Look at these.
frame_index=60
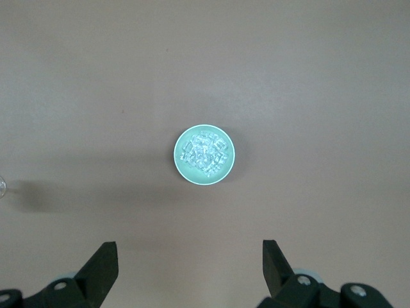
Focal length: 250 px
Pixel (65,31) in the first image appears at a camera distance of fifty-six centimetres.
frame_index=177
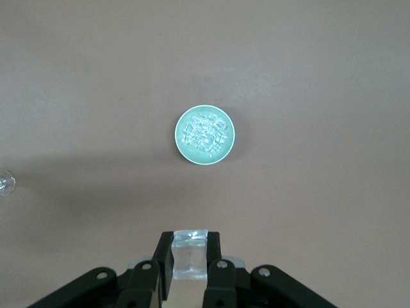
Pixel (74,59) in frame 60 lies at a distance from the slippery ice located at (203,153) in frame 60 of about thirty-seven centimetres.
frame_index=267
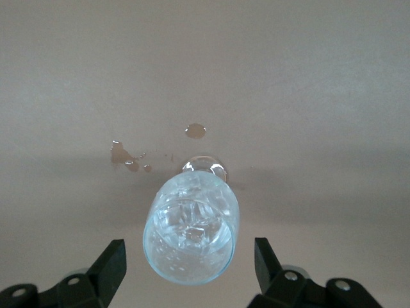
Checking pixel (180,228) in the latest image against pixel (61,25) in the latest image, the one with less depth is pixel (180,228) in the latest image.
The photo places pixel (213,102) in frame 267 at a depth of thirty-five centimetres.
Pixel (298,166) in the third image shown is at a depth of thirty-five centimetres.
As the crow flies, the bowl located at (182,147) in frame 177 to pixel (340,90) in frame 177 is forty centimetres.
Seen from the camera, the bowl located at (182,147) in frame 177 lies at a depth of fifty-eight centimetres.
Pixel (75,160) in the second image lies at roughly sixty-two centimetres from the camera.
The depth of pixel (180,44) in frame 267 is thirty-four centimetres.
